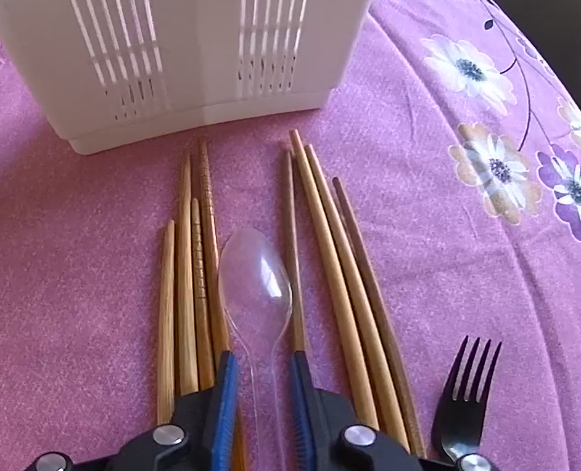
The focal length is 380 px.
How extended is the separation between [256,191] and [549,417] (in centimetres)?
18.3

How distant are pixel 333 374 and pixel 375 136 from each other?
0.12 metres

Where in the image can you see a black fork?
(462,420)

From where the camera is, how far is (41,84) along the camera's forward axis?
110 millimetres

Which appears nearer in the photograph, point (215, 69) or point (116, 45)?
point (116, 45)

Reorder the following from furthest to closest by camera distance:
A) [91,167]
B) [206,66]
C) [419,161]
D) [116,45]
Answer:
[419,161], [91,167], [206,66], [116,45]

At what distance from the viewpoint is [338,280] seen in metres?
0.15

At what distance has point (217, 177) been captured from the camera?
16.5cm

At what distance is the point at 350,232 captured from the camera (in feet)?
0.53

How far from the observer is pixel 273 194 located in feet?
0.54

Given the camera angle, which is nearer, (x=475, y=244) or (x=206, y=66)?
(x=206, y=66)

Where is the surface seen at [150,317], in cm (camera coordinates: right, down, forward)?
(-5.4, 3.1, 13.8)

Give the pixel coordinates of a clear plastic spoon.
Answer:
(258, 287)

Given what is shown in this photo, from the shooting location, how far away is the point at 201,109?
0.524 ft

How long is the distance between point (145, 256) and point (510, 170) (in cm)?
19.9

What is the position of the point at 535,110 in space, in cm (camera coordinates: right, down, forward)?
(17.9, -9.5, 22.4)

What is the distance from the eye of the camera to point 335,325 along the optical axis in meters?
0.15

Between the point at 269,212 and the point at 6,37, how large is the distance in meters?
0.12

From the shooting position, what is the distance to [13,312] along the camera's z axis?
12.9 cm
